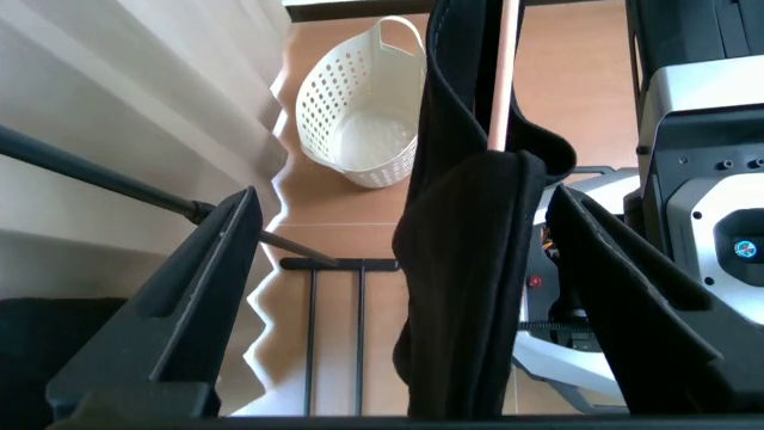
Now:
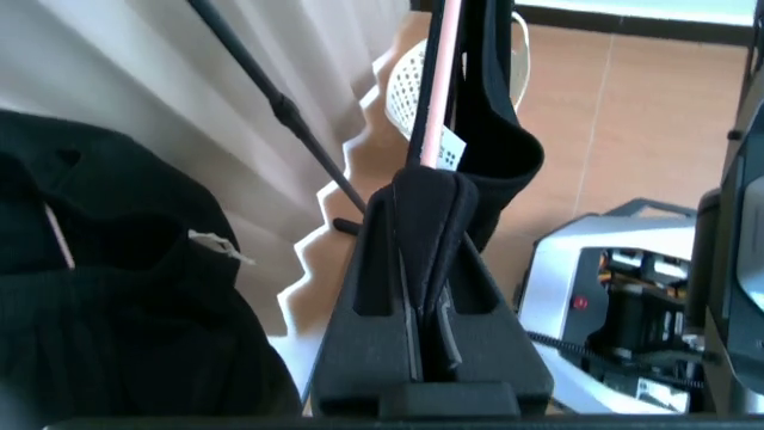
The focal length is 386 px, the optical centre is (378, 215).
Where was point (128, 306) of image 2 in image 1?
out of view
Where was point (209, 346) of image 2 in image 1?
out of view
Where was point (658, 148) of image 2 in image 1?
[561, 109]
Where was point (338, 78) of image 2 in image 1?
[241, 121]
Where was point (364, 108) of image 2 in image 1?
[279, 136]
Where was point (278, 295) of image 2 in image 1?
[245, 355]
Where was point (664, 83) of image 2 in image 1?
[550, 46]
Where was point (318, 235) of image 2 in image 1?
[268, 281]
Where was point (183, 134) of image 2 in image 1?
[89, 254]
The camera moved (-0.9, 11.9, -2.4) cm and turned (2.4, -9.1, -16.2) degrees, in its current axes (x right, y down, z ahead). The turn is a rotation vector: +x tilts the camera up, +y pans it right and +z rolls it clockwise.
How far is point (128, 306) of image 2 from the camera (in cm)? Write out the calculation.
Match in image 1: out of view, so can't triangulate
Depth ≈ 31.4 cm
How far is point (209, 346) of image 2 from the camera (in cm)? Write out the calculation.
Match in image 1: out of view, so can't triangulate
Depth ≈ 37.0 cm
